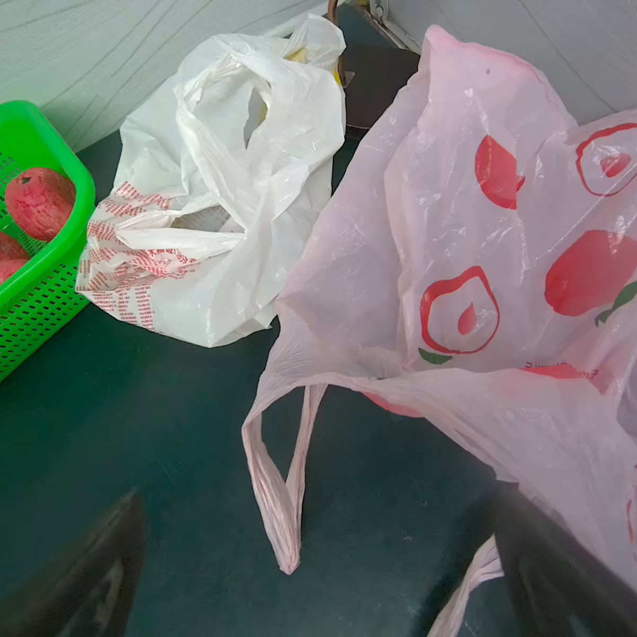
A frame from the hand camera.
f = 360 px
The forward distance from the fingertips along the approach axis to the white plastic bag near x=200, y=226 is 10.1 in.
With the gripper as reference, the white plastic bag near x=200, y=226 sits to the left.
